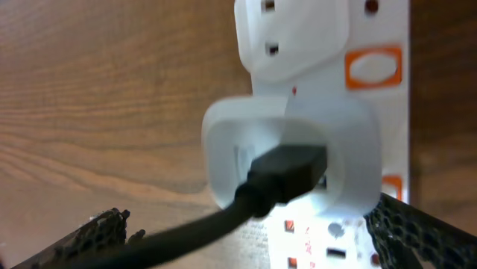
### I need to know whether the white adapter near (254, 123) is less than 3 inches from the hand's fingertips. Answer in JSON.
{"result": true}

